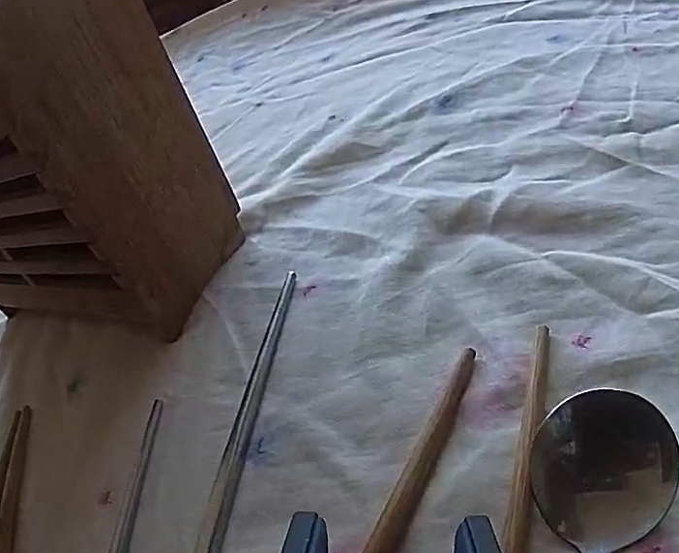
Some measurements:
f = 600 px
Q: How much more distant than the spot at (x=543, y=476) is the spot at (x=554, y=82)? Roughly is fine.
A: about 14 cm
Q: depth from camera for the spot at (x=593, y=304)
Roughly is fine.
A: about 16 cm
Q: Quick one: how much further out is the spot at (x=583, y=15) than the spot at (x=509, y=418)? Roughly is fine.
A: about 16 cm
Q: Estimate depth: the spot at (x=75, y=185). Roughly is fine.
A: about 18 cm
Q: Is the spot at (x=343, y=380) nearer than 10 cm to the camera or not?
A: no
